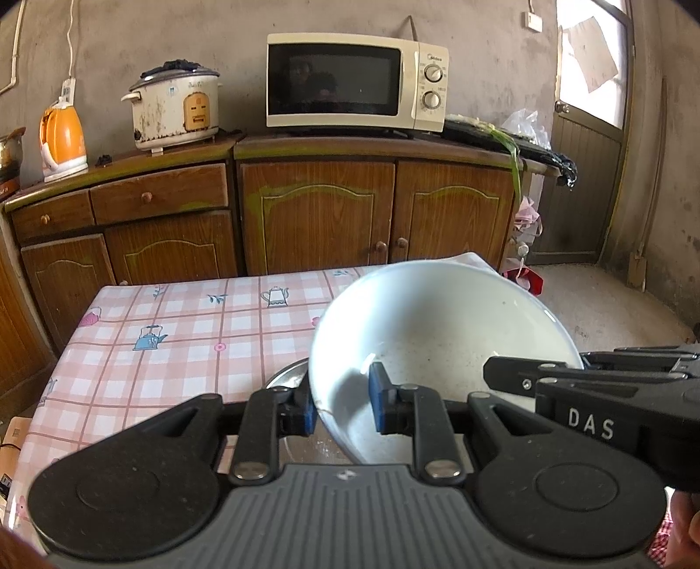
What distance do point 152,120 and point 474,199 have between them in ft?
2.980

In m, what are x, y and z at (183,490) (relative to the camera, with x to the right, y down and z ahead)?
(-0.032, 0.038, 0.050)

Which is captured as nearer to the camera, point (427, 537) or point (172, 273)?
point (427, 537)

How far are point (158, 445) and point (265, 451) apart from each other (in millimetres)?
26

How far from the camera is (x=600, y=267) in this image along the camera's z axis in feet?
5.844

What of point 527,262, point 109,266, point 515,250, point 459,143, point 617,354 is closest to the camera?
point 617,354

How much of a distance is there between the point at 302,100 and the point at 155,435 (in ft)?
2.620

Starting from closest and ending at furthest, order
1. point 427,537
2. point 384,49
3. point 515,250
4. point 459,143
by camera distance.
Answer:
point 427,537 < point 384,49 < point 459,143 < point 515,250

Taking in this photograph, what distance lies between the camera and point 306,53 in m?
0.607

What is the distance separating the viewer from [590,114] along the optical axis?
122.7 centimetres

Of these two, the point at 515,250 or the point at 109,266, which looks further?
the point at 515,250

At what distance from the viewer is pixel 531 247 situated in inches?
65.14

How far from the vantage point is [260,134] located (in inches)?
31.70

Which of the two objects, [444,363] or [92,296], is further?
[92,296]

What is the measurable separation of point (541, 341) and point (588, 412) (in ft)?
0.238

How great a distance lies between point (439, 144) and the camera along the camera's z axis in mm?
745

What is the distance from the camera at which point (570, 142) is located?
131.9cm

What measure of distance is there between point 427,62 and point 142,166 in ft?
2.436

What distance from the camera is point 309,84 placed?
65.5cm

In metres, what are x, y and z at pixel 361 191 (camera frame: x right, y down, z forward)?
(0.031, -0.258, 0.751)

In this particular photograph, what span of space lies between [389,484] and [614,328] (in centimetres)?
178.8

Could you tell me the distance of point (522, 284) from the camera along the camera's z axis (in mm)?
1173

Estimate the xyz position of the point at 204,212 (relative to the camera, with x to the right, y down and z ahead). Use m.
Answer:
(-0.348, -0.208, 0.710)
